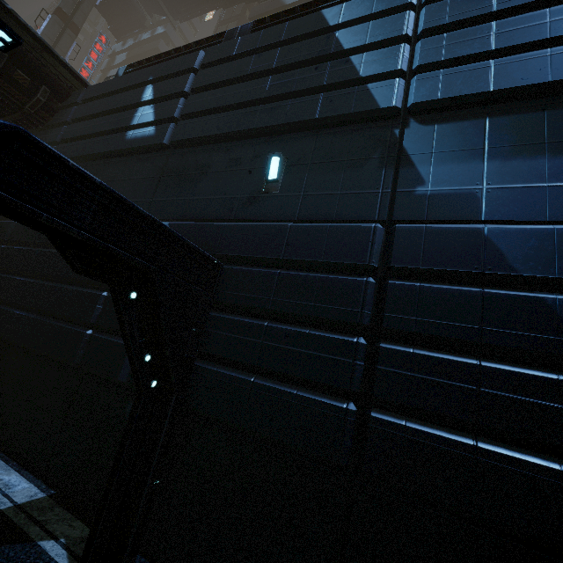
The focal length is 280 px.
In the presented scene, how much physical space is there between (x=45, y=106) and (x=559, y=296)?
1640cm

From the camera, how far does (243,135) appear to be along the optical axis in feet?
22.0

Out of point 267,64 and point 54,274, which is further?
point 54,274

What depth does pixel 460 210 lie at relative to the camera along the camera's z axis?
172 inches

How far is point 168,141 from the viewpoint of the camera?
7.84 m

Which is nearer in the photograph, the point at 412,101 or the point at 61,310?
the point at 412,101

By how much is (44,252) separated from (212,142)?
5932 mm

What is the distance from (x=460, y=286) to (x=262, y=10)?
1338 inches

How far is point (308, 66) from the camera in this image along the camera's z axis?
6695mm

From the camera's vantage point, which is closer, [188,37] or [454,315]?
[454,315]

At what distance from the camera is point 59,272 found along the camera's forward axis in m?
7.62

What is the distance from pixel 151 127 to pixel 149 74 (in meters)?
2.77

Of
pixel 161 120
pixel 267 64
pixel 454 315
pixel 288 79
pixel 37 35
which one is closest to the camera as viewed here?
pixel 454 315

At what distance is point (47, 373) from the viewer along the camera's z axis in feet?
22.3

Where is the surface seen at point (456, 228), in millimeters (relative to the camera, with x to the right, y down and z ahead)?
(2547, -776, 4105)

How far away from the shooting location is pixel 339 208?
17.1ft

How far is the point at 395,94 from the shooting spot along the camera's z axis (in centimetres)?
531

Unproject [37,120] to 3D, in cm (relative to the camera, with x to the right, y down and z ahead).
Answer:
(-974, -644, 1123)

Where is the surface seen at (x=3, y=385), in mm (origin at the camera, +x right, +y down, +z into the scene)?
(-7160, 2689, 7262)

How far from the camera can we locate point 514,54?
4773 mm

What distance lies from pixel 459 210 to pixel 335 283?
2.22m

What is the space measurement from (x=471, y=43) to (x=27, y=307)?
11.8m

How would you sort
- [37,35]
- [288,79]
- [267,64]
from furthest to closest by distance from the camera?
[37,35] → [267,64] → [288,79]
